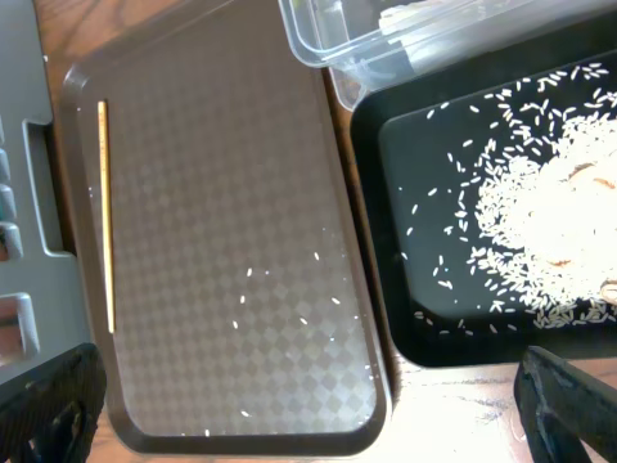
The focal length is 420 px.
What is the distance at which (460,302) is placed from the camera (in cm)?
30.0

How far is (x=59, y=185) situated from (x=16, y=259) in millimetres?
98

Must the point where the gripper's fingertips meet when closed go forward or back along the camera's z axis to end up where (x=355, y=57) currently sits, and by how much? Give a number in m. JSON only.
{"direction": "forward", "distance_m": 0.147}

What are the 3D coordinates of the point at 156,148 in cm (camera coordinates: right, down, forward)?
(-15.0, -8.2, 40.8)

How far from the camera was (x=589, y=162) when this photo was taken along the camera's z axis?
0.266m

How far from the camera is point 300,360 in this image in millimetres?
348

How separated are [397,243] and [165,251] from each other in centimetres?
22.5

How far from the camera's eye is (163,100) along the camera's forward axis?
0.404 metres

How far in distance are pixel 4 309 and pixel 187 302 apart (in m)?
0.167

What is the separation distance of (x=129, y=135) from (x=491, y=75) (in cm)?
33.8

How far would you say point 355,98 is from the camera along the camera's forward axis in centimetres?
31.8

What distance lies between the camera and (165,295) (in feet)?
1.329

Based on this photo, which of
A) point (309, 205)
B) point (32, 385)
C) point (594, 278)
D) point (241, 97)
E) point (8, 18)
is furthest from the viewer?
point (8, 18)

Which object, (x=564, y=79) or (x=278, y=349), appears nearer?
(x=564, y=79)

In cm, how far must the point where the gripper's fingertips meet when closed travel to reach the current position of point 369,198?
23.0

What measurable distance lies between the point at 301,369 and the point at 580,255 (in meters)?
0.221

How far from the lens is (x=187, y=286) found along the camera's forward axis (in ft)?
1.294

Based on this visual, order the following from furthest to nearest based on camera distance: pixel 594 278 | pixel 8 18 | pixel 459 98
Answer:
pixel 8 18 > pixel 459 98 > pixel 594 278

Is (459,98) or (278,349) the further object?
(278,349)

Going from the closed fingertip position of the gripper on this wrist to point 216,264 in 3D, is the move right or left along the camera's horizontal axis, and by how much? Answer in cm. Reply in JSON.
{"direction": "left", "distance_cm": 8.3}

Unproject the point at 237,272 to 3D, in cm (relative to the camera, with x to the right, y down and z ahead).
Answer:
(-6.4, 3.6, 37.2)

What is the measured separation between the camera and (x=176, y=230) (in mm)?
399

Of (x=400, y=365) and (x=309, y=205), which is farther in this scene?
(x=309, y=205)

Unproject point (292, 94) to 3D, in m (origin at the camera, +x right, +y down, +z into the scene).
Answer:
(-0.014, -0.115, 0.349)

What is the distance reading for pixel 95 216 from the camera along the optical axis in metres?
0.443

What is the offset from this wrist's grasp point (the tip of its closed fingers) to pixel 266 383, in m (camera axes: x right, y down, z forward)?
(-0.035, 0.098, 0.266)

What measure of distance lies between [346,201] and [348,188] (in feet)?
0.036
